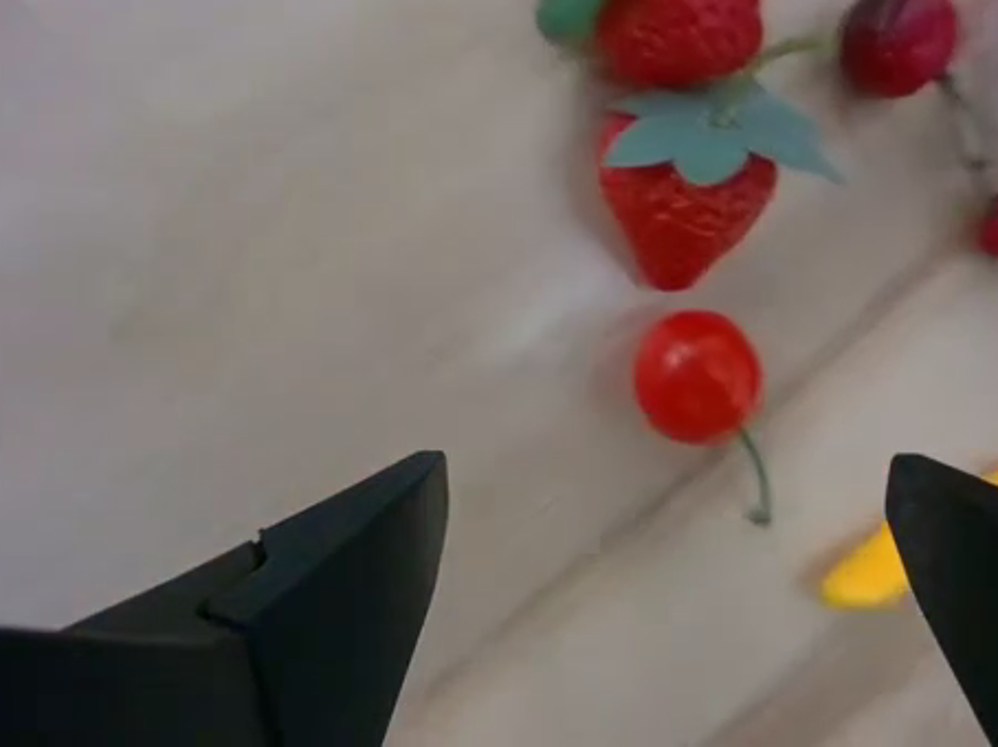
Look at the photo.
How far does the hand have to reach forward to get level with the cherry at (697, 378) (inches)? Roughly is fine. About 1 inch.
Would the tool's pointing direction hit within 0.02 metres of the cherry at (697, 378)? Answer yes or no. Yes.
